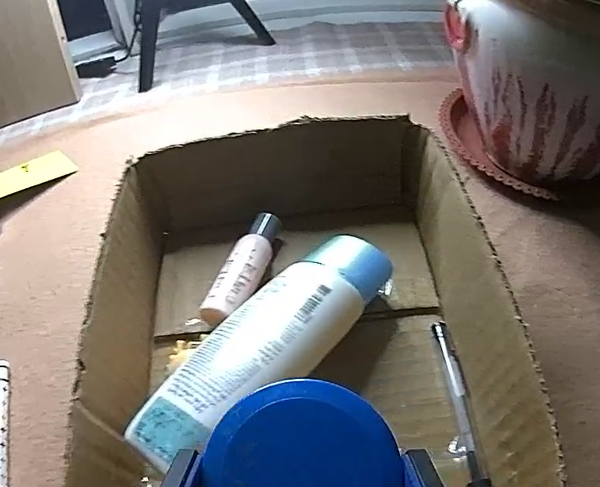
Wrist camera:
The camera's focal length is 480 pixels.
3D distance between the spot at (573, 85) and the round blue lid at (303, 485) = 23.8 cm
camera proximity the spot at (360, 8) vs the round blue lid at (303, 485) = the round blue lid at (303, 485)
estimated 3D distance, the spot at (424, 379) to the spot at (222, 318) = 10.3 cm
lens-to-spot at (274, 13) distance = 54.9 cm
extra depth of the spot at (333, 1) over the spot at (424, 379) = 32.7 cm
